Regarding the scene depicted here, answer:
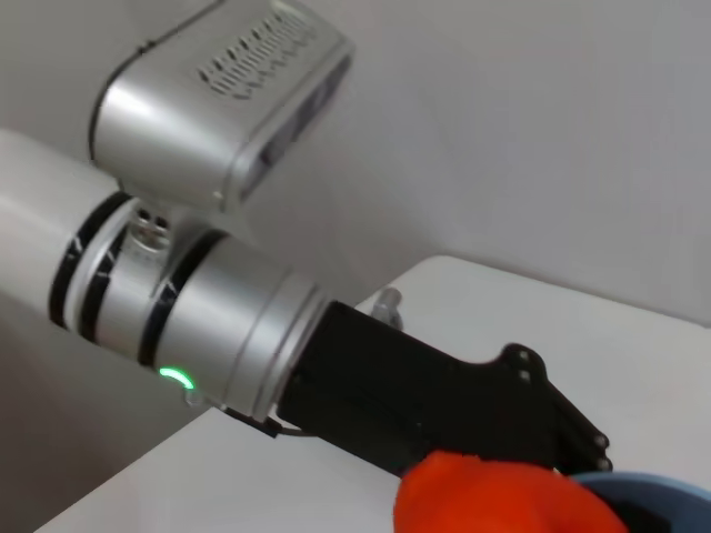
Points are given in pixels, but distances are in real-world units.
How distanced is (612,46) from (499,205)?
0.22 m

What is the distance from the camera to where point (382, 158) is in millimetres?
756

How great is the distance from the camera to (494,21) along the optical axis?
1.636 ft

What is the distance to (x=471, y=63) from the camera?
0.55 meters

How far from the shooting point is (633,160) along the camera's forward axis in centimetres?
48.2

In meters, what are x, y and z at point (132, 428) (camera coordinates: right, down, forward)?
(-0.490, 0.341, 1.444)

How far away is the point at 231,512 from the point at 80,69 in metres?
0.81

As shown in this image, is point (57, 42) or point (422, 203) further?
point (57, 42)

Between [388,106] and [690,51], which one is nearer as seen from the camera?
[690,51]

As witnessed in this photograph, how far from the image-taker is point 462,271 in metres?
0.74

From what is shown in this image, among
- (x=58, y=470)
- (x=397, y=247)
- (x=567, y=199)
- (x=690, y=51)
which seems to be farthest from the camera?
(x=58, y=470)

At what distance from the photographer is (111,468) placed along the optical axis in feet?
4.91

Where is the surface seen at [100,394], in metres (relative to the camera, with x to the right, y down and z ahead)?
(-0.524, 0.253, 1.354)

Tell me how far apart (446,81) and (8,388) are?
1.06 meters

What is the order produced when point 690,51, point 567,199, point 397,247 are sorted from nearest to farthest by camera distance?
point 690,51 → point 567,199 → point 397,247

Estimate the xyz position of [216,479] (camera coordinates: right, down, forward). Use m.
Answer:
(-0.131, 0.189, 0.605)

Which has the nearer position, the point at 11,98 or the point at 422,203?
the point at 422,203

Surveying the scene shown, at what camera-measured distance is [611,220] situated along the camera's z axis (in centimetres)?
53.6

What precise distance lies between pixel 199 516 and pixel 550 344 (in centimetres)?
33.0

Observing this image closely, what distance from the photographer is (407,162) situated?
0.72 meters

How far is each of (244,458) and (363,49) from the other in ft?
1.31

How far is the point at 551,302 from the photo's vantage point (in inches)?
24.79

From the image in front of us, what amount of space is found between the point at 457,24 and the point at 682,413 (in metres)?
0.33
